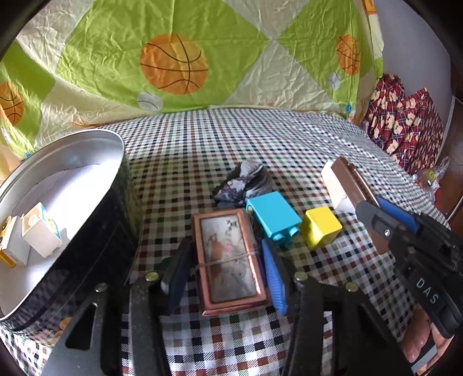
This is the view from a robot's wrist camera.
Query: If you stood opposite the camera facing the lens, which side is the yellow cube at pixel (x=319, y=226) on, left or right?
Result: left
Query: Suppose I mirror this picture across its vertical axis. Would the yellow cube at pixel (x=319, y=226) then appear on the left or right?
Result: left
